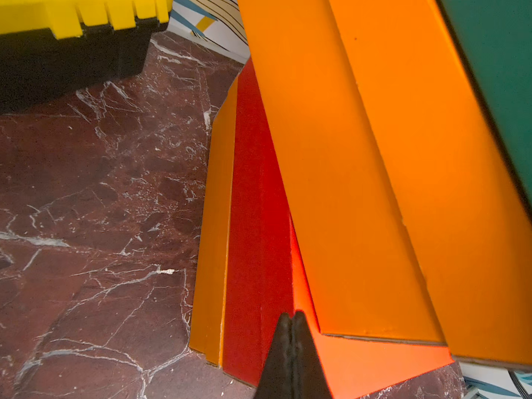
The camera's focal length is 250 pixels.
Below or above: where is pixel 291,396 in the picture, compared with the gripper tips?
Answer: Pixel 291,396 appears below the gripper tips in the picture.
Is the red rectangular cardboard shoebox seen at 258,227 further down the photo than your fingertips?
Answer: No.
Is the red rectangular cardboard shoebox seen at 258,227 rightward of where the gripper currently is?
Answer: no
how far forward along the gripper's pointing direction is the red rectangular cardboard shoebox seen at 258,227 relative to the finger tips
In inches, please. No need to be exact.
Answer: 4 in in the pointing direction.
